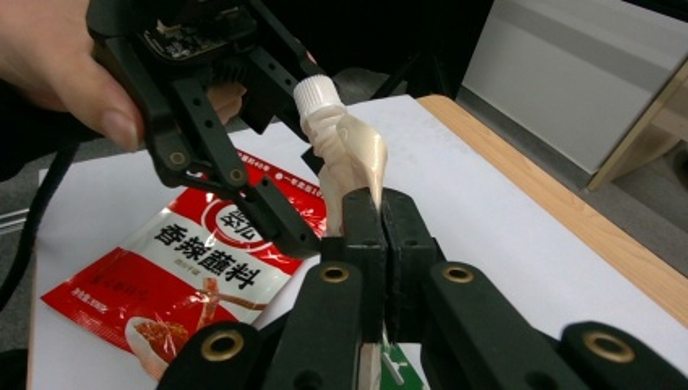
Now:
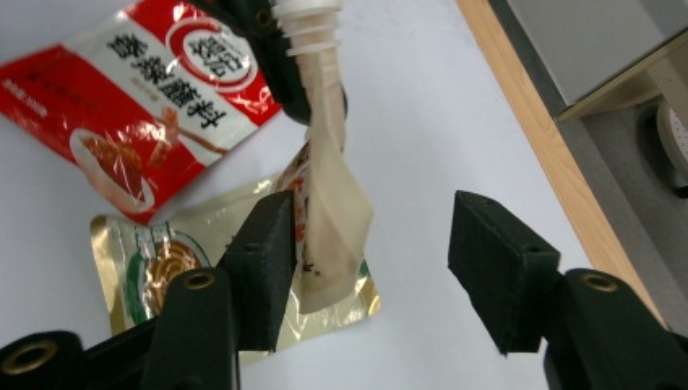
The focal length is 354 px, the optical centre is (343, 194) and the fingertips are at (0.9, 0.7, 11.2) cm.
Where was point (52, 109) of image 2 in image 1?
[111, 304]
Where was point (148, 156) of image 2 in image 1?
[194, 328]
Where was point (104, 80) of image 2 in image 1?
[154, 267]
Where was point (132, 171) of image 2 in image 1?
[180, 346]
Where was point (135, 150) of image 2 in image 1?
[182, 325]
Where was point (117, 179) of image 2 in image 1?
[167, 358]
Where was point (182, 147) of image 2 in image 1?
[224, 311]
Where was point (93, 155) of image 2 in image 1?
[145, 339]
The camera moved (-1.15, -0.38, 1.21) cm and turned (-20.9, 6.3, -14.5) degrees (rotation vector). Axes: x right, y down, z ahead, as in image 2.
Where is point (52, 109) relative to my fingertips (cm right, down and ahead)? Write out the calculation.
Same point in image 1: (111, 304)
Lens distortion: small
Corrected for the turn = (111, 304) rotated by (20.9, -6.3, 14.5) degrees = (50, 106)
Disparity in y = 106 - 109 = -3 px, too small to triangulate
Depth: about 24.6 cm
Right of the camera: about -20.4 cm
Down from the camera: about -6.0 cm
From the fingertips = (right, down, depth) - fingertips = (-20.4, -6.0, 24.6) - (0.9, 0.7, 11.2) = (-21.3, -6.7, 13.4) cm
Is that point where the fingertips would close? no
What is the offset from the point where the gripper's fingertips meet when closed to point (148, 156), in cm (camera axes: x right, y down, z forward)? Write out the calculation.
Same point in image 1: (194, 328)
Lens distortion: small
Corrected for the turn = (194, 328) rotated by (20.9, -6.3, 14.5) degrees = (141, 152)
Disparity in x = 141 - 148 = -7 px, too small to triangulate
Depth: about 25.4 cm
Right of the camera = (x - centre x) * depth / focal length = (148 - 343) * 25.4 / 354 = -14.0 cm
Down from the camera = (y - centre y) * depth / focal length = (156 - 194) * 25.4 / 354 = -2.7 cm
From the fingertips = (right, down, depth) - fingertips = (-14.0, -2.7, 25.4) - (0.9, 0.7, 11.2) = (-14.9, -3.4, 14.2) cm
Is that point where the fingertips would close? no
